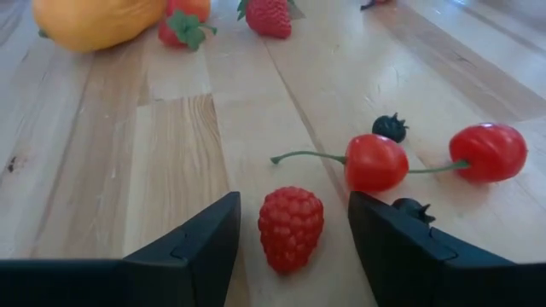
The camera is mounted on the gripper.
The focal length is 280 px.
If someone said the twin cherries is to the right of the long orange fruit near <97, 20> in this photo, would they be wrong?
No

In the picture, if the long orange fruit near <97, 20> slid a little to the right, would the sideways gap between the long orange fruit near <97, 20> and the twin cherries widen?
No

If the picture were flipped upside down, would the twin cherries be above the long orange fruit near <97, 20>?
Yes

